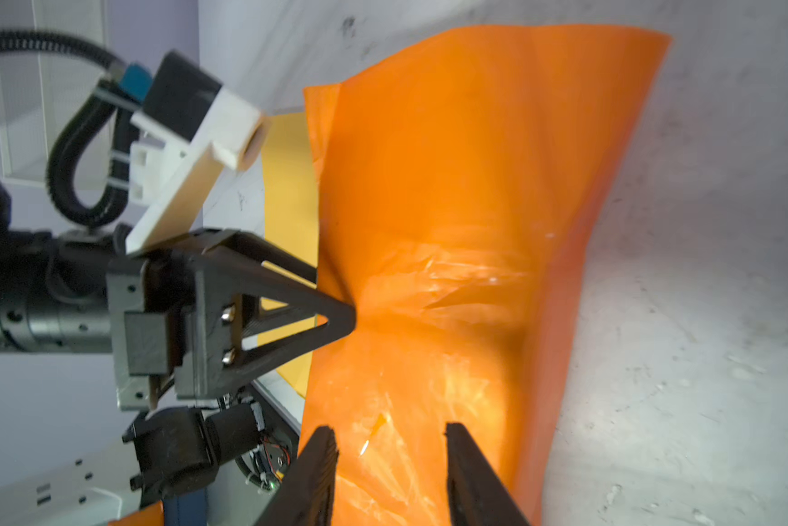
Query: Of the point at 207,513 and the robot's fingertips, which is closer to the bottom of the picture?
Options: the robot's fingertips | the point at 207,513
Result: the point at 207,513
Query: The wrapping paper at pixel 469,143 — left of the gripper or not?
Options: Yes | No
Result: No
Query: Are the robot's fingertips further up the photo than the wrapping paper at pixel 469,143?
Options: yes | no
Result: no
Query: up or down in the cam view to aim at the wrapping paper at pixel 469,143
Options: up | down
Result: up
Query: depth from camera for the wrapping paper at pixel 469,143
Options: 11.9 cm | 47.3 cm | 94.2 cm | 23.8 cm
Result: 11.9 cm
